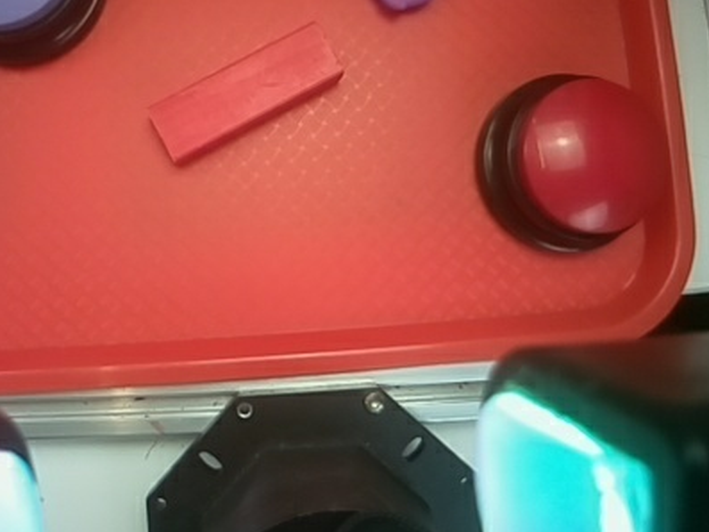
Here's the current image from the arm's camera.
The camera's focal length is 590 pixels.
Check which of the point at (63, 163) and the point at (622, 38) is farther from the camera.
=> the point at (622, 38)
Compute the depth of the point at (29, 218) in camera coordinates.
=> 26.6 cm
The large red plastic tray at pixel (256, 316) is less than 20 cm from camera, true?
=> no
Roughly how far is the large red plastic tray at pixel (256, 316) from the point at (454, 288) in the actual scene?
=> 9.8 cm
what is distance between the point at (124, 261) and the point at (63, 163)
=> 5.7 cm
Distance between the point at (465, 236) and the point at (395, 149) please
=> 5.5 cm
Depth estimate for the point at (454, 288), please.
=> 29.9 cm
